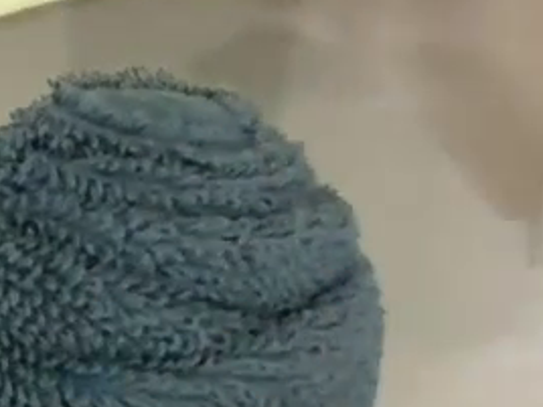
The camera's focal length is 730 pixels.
the spot at <308, 27> vs the dark grey towel located at <126, 391> depth delta (m) = 0.213
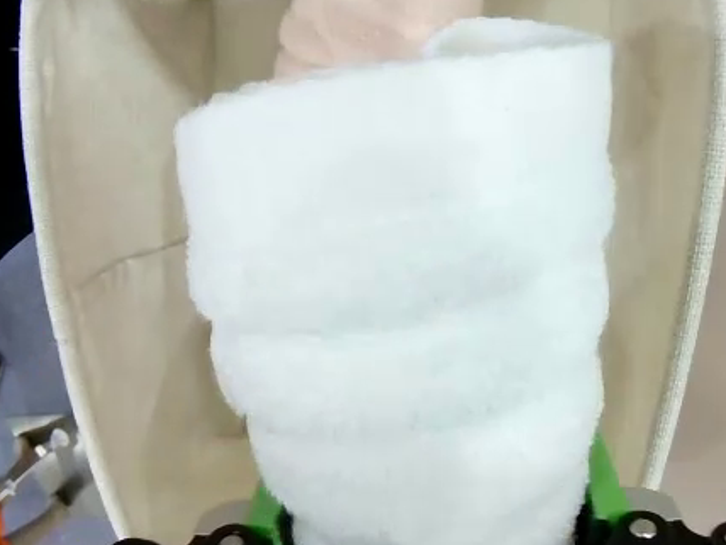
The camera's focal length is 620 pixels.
the basket located at <687, 202> vs the white towel located at <414, 372> depth delta (m) = 0.072
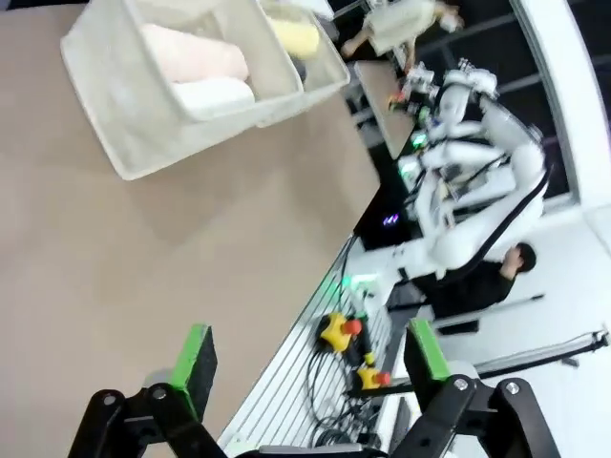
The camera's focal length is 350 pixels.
the spot at <564, 398> vs the rolled pale pinkish-beige towel located at <196, 56> depth delta (m) = 1.219
